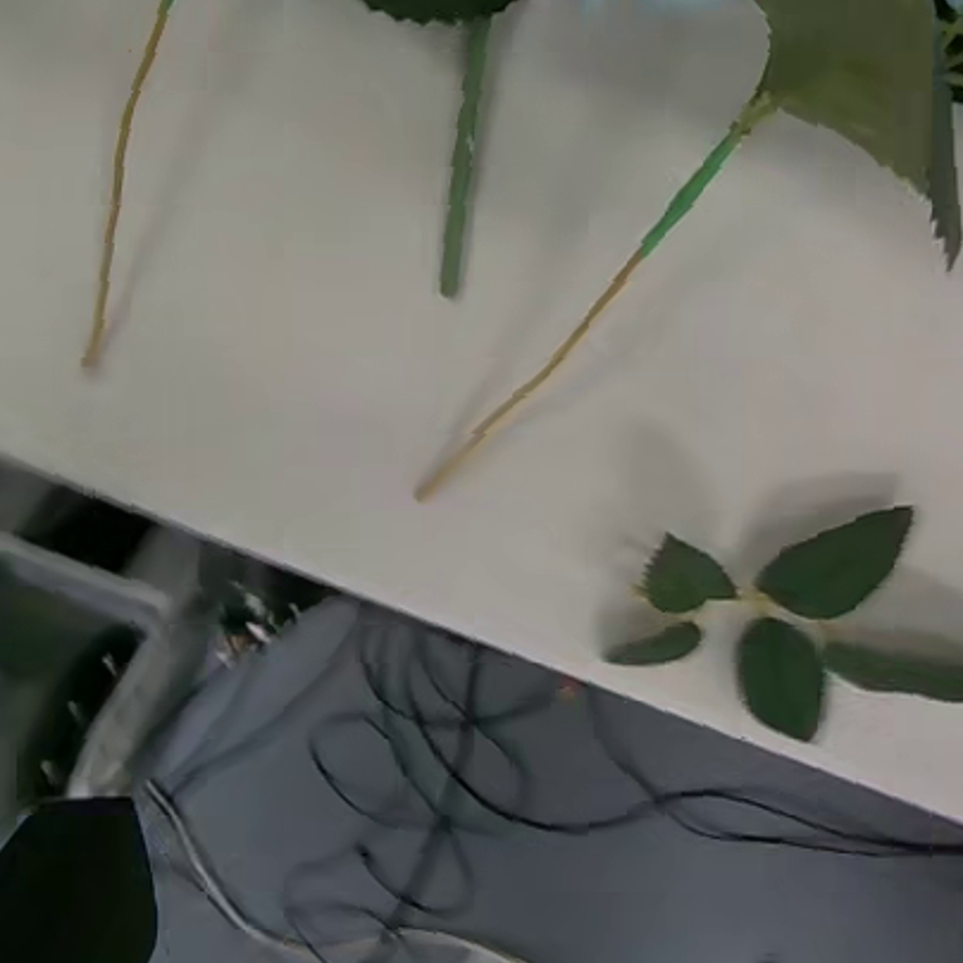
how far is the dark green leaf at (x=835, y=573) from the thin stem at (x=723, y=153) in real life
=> 14.4 cm.
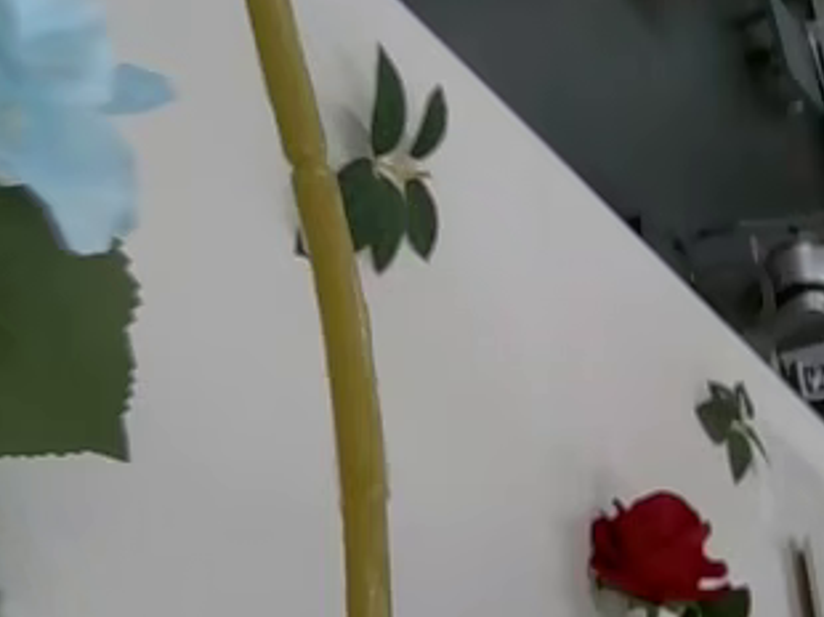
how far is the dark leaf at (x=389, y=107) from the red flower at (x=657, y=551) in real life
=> 31.0 cm.
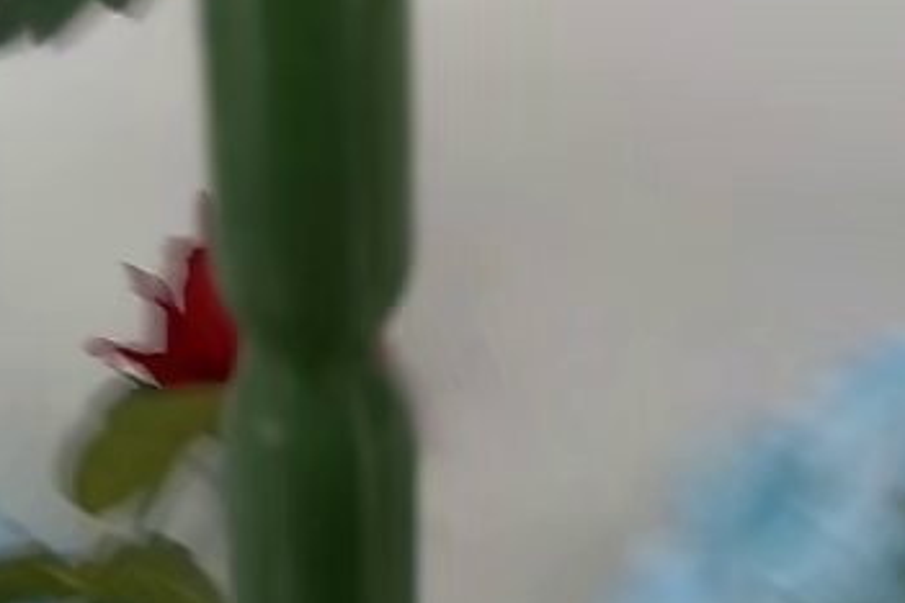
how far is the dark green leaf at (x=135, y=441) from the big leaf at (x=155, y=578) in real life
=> 4.4 cm.
